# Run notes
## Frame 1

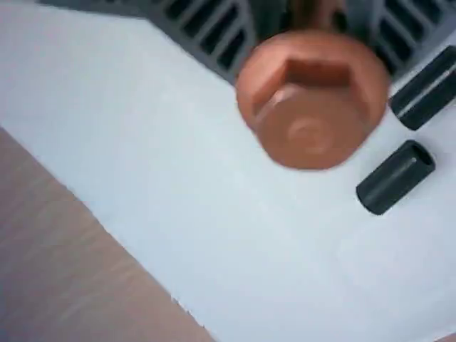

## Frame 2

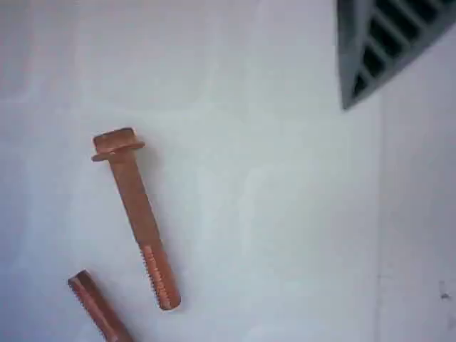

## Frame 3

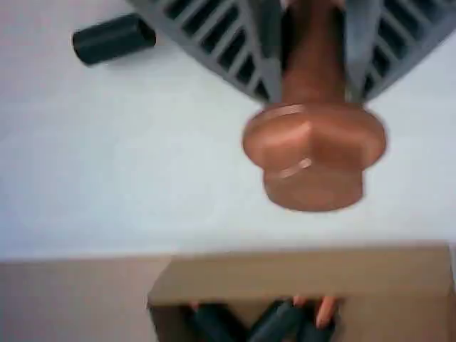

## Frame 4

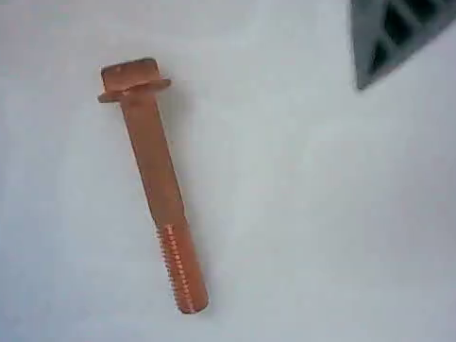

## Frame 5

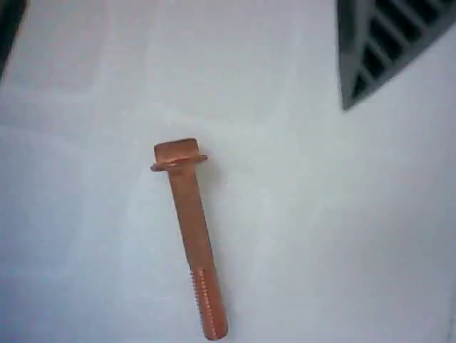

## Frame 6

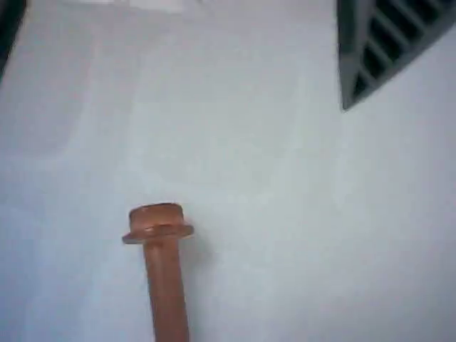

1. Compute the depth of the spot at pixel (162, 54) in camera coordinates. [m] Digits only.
0.209
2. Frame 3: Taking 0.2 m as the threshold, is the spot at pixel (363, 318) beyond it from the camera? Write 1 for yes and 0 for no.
1
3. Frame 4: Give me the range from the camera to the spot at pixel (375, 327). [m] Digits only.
0.243
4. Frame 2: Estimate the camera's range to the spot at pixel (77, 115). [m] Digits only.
0.228
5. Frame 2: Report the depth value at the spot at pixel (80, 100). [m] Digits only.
0.228
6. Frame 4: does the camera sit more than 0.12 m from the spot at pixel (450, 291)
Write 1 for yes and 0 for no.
1
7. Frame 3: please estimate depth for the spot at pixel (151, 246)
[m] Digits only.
0.301
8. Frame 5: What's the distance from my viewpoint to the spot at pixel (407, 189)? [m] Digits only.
0.253
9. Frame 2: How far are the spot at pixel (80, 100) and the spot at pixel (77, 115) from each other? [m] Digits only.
0.011
